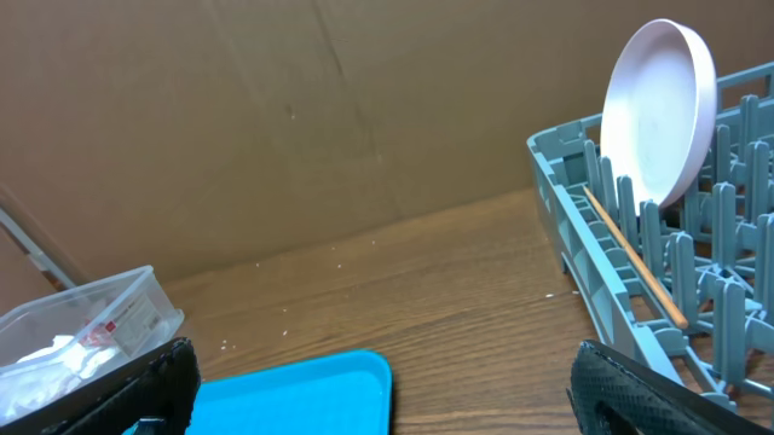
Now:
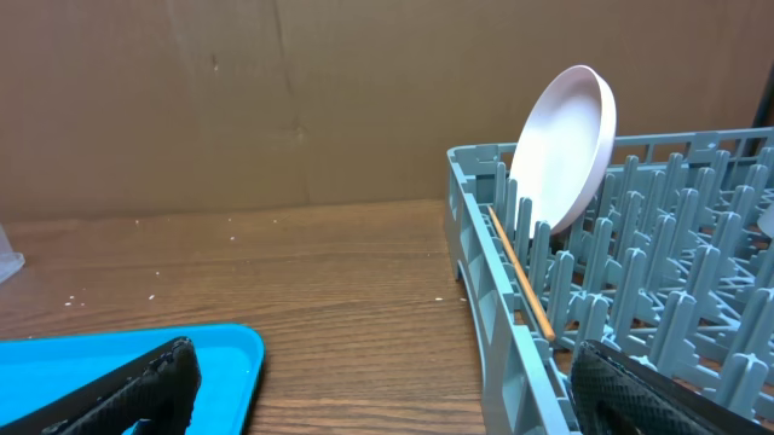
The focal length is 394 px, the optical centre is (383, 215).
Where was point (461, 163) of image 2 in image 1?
[544, 151]
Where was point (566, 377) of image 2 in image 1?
[711, 366]
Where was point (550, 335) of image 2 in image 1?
[682, 322]
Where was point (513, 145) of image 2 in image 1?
[598, 117]
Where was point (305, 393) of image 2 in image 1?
[436, 407]
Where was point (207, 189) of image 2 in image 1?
[308, 224]
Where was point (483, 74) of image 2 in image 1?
[548, 51]
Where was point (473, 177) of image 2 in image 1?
[560, 159]
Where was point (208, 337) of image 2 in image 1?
[339, 365]
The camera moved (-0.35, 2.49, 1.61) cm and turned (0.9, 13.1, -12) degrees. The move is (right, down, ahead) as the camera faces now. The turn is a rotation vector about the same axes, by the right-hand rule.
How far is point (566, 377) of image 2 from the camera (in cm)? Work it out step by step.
In image 1: (711, 366)
Lens distortion: small
Without the rotation = (711, 366) rotated by (-0.9, -13.1, 12) degrees = (551, 401)
Shift in y = 401 - 377 = 24 px
Pixels from centre = 401 - 215 = 186 px
Depth = (focal length × move down - pixels from centre × move ahead) / shift = (394 × 2.49 - 186 × 1.61) / 24 = (981.06 - 299.46) / 24 = 681.6 / 24 = 28.4 cm
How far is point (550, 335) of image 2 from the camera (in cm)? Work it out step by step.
In image 1: (682, 322)
Lens distortion: small
Without the rotation = (682, 322) rotated by (-0.9, -13.1, 12) degrees = (536, 359)
Shift in y = 359 - 335 = 24 px
Pixels from centre = 359 - 215 = 144 px
Depth = (focal length × move down - pixels from centre × move ahead) / shift = (394 × 2.49 - 144 × 1.61) / 24 = (981.06 - 231.84) / 24 = 749.22 / 24 = 31.2 cm
